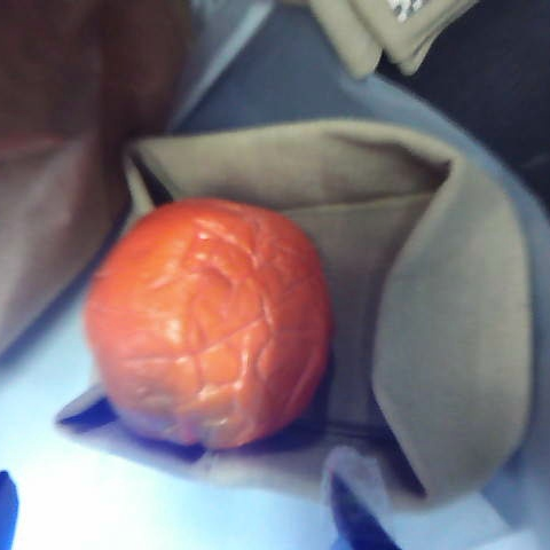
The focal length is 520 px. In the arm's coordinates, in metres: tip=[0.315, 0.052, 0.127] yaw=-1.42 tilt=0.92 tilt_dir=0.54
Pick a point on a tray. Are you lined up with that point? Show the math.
Tray: at (462, 309)
Where the gripper would land if it went straight down: (280, 458)
Error right in the image ≈ 0.050 m
Error up in the image ≈ 0.042 m
Image right, in the arm's axes = (cos(yaw), sin(yaw)) = (cos(-1.42), sin(-1.42)) = (0.150, -0.989)
Image up, in the arm's axes = (-sin(yaw), cos(yaw)) = (0.989, 0.150)
Move = error right × image right + error up × image up = 0.050 × (0.150, -0.989) + 0.042 × (0.989, 0.150) = (0.049, -0.043) m
Goal = tip + move = (0.315, 0.052) + (0.049, -0.043) = (0.364, 0.009) m
Distance to move = √(0.049² + (-0.043)²) = 0.065 m
Lined up (within 0.02 m)? 0.065 ≥ 0.02, so no
